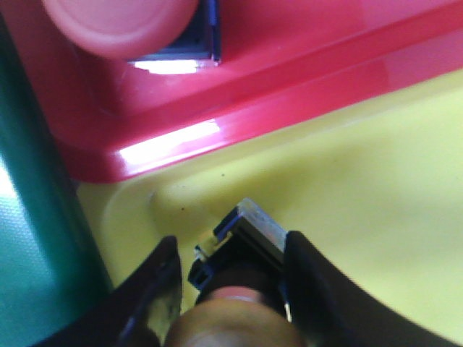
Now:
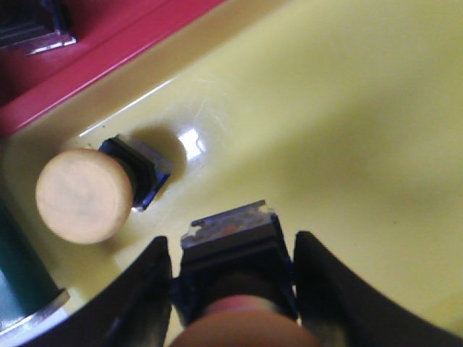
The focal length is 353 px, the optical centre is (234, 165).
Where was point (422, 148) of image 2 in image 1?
out of view
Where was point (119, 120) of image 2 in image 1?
[242, 171]
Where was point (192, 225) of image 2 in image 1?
moved
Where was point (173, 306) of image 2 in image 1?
on the gripper
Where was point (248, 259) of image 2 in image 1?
moved
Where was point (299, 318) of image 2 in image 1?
on the gripper
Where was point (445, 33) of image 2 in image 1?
out of view
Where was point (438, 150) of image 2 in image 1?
out of view
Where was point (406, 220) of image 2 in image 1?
out of view
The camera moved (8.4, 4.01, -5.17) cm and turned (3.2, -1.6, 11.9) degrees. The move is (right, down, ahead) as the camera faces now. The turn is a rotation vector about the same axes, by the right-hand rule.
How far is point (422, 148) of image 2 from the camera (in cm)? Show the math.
In image 1: out of view, so can't triangulate
Depth by eye ≈ 22.0 cm
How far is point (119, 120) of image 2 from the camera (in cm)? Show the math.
In image 1: (242, 171)
Lens distortion: small
With the camera's turn undone = (242, 171) rotated by (-3.2, 1.6, -11.9) degrees = (255, 188)
Disparity in x = 255 − 119 = 136 px
Pixels from centre = 255 − 234 = 21 px
Depth = (focal length × move right − pixels from centre × move ahead) / disparity = (353 × 8.4 − 21 × (-5.17)) / 136 = (2965.2 − (-108.57)) / 136 = 3073.77 / 136 = 22.6 cm
